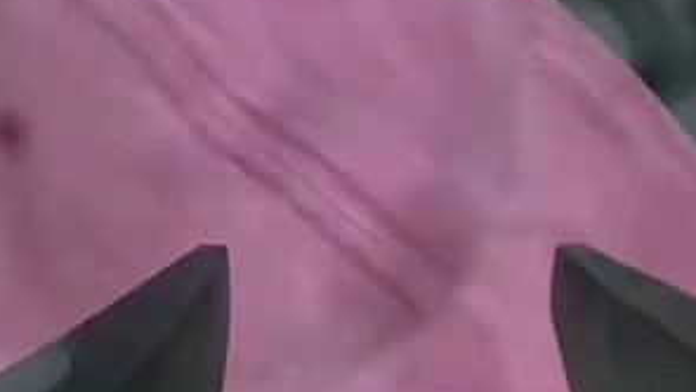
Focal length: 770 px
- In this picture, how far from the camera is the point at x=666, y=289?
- About 0.090 meters from the camera.
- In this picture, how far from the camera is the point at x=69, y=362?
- About 0.070 meters from the camera.
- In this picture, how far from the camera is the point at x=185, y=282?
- About 0.091 meters from the camera.
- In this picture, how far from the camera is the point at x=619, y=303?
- About 0.088 meters from the camera.
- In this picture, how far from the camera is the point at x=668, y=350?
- About 0.078 meters from the camera.
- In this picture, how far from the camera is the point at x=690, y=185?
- About 0.179 meters from the camera.
